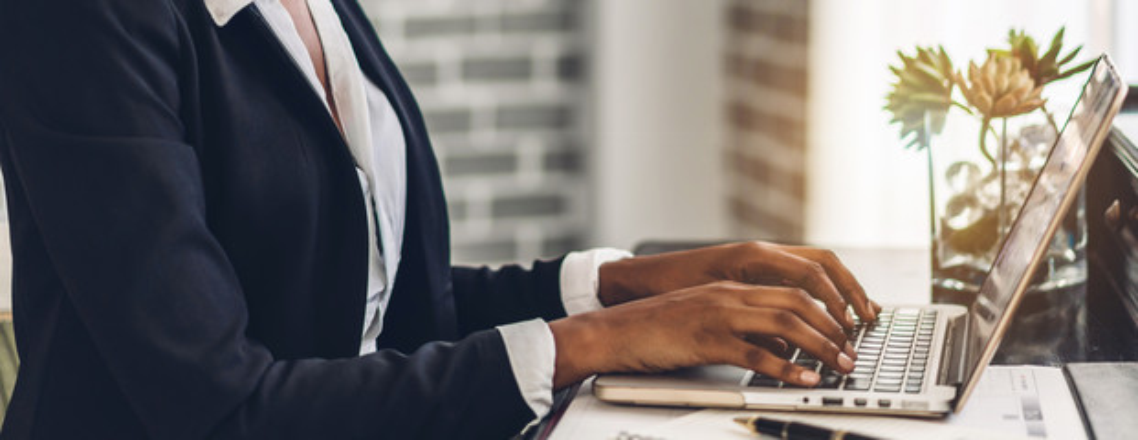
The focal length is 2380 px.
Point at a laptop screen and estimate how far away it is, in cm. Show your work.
Position in the image: (1039, 217)
Edges: (959, 404), (1113, 70)
Span in the image = √((1113 − 959)² + (404 − 70)²) = 368 px
Physical span ≈ 24.8 cm
Depth = focal length × physical span ÷ span in the image = 2380 × 24.8 ÷ 368 = 160.4 cm
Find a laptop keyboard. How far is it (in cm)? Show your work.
Position in the image: (876, 354)
Edges: (752, 385), (931, 338)
Span in the image = √((931 − 752)² + (385 − 338)²) = 185 px
Physical span ≈ 12.9 cm
Depth = focal length × physical span ÷ span in the image = 2380 × 12.9 ÷ 185 = 166.0 cm
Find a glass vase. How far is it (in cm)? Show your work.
Position in the image: (992, 208)
Edges: (961, 116), (1049, 312)
Span in the image = √((1049 − 961)² + (312 − 116)²) = 215 px
Physical span ≈ 17.6 cm
Depth = focal length × physical span ÷ span in the image = 2380 × 17.6 ÷ 215 = 194.8 cm
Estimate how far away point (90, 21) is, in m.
1.520
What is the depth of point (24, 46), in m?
1.514
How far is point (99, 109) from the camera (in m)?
1.503
